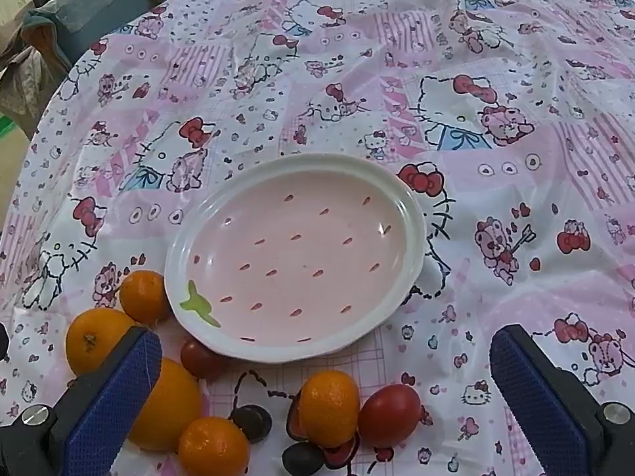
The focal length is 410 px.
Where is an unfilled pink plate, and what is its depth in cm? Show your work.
Position in the image: (306, 250)
Edge pixels: (166, 287), (424, 228)
Size in the image = sqrt((424 - 166)^2 + (287 - 228)^2) = 265 px
Physical size: about 19.7 cm
Depth = focal length * physical size / size in the image = 410 * 19.7 / 265 = 30.5 cm
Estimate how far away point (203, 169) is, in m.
0.40
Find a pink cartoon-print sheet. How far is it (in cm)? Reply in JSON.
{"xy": [616, 194], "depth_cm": 27.7}
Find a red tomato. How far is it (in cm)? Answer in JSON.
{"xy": [391, 413], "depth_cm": 20.0}
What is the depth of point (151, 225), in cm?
35.5
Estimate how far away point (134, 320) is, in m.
0.28
